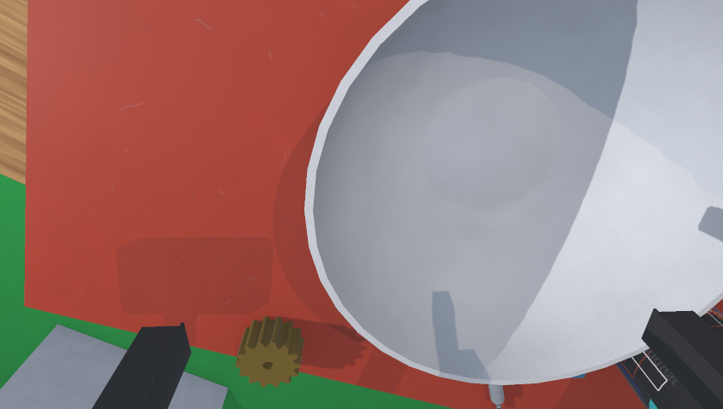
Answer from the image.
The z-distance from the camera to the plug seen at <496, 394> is 288mm.
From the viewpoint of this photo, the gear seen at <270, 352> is 245mm away.
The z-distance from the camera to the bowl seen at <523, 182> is 218mm.
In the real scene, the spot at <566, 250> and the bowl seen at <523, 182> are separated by 42mm, point to point.
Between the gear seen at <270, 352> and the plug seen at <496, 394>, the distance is 163mm.
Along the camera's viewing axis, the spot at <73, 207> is 222mm out.
